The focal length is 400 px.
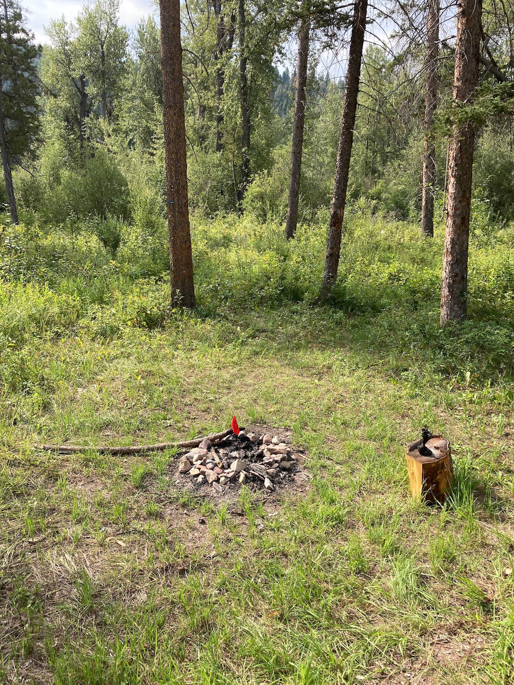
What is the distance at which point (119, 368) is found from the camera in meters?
5.58

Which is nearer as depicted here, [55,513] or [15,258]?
[55,513]

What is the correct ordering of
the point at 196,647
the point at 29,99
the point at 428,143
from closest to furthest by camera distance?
the point at 196,647, the point at 428,143, the point at 29,99

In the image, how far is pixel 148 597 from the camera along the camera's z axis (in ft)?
8.39

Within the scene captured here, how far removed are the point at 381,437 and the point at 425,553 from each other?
1.51m

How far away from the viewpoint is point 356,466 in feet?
12.5

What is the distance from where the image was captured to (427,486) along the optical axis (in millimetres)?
3270

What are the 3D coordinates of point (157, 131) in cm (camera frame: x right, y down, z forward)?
(-555, -1181, 2236)

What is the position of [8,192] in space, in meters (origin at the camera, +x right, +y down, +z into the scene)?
(-8.22, -4.95, 13.20)

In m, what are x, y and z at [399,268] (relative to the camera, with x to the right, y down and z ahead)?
(3.54, -1.85, 9.91)

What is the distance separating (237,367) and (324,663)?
4.15m

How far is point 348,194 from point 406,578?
23.8 metres

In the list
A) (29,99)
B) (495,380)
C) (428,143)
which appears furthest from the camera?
(29,99)

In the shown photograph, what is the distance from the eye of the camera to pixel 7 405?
14.9 ft

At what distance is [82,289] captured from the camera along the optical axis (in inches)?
316

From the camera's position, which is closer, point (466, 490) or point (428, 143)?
point (466, 490)

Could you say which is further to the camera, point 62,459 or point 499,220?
point 499,220

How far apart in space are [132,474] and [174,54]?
22.1ft

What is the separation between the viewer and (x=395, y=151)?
94.4 ft

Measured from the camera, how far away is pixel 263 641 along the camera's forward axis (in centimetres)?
225

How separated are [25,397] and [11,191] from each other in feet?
38.1

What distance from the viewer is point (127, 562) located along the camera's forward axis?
2805mm

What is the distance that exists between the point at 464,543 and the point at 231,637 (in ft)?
5.80
